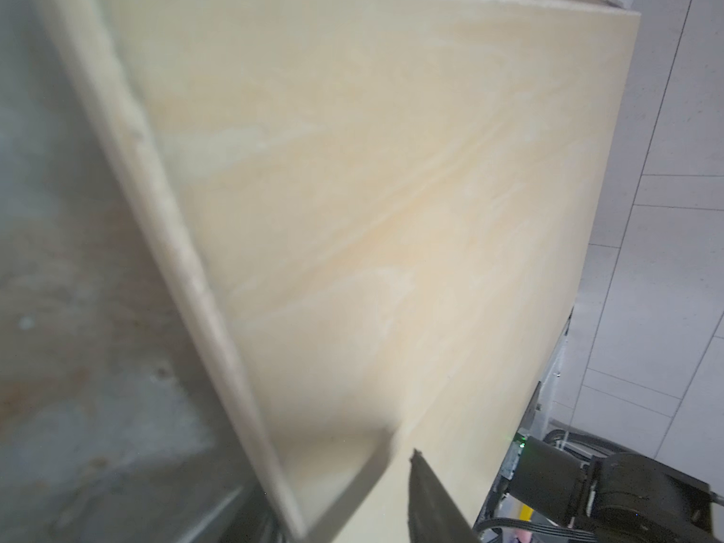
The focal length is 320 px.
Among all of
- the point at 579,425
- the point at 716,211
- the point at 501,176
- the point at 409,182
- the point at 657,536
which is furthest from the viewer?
the point at 579,425

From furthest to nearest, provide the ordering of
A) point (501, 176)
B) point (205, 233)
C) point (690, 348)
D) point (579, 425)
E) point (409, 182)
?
point (579, 425) > point (690, 348) > point (501, 176) > point (409, 182) > point (205, 233)

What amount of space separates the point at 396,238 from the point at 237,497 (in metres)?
0.068

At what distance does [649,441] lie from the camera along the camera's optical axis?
541 mm

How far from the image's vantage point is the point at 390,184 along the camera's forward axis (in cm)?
6.4

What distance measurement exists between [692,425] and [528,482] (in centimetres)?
37.9

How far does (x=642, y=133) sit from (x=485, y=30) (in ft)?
1.594

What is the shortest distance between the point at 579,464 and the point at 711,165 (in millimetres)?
365

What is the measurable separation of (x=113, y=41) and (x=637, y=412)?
73.3 centimetres

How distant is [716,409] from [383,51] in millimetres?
695

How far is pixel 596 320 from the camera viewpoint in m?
0.524

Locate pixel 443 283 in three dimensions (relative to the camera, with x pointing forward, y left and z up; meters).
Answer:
(0.091, -0.023, -0.004)

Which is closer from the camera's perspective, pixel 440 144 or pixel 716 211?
pixel 440 144

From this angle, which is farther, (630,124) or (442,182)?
(630,124)

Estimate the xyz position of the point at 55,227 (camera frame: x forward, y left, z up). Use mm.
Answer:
(39, 39, 5)

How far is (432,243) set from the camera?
0.080 metres

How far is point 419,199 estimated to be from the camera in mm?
72

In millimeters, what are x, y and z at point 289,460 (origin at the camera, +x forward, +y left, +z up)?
(72, 17, -41)

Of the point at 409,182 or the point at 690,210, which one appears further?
the point at 690,210

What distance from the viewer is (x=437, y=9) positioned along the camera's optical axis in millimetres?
64

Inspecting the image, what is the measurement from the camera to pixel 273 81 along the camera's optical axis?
0.146 ft

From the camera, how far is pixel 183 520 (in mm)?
65

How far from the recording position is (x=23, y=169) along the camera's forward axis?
0.036m
